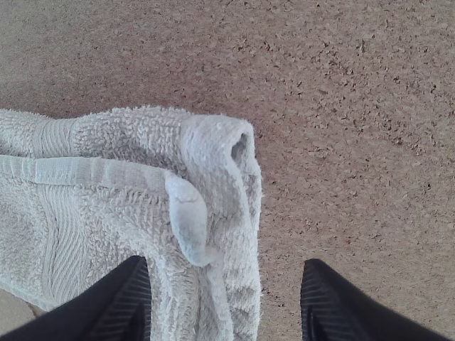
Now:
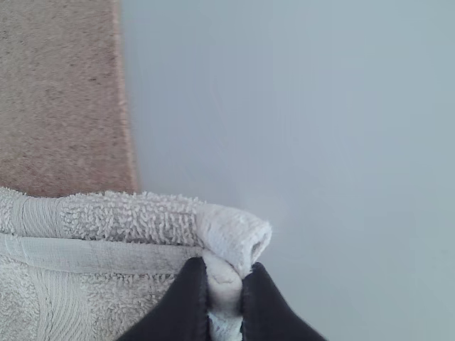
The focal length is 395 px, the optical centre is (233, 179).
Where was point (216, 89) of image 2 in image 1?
out of view
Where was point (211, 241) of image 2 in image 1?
moved
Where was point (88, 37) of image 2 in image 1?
out of view
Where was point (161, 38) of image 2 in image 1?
out of view
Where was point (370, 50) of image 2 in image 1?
out of view
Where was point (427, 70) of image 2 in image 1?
out of view
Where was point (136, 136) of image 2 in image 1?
out of view
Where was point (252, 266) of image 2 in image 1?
on the gripper
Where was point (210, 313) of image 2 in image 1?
moved
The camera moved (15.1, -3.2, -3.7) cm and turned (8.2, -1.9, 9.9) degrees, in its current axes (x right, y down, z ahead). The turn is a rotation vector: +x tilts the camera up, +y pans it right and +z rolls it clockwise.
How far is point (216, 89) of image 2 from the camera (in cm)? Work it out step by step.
Match in image 1: out of view, so can't triangulate
Depth by eye: about 11.2 cm
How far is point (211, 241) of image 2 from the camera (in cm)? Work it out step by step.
Match in image 1: it moved, so can't triangulate
Depth by eye: about 10.1 cm
